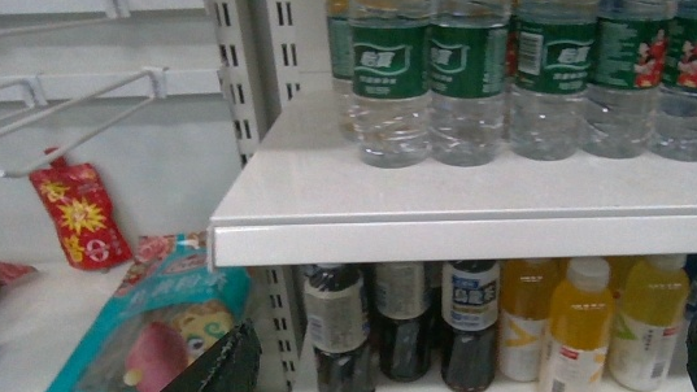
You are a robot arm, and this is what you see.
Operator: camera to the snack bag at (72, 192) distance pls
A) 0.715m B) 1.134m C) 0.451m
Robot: A
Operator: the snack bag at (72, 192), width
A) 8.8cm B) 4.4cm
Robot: A
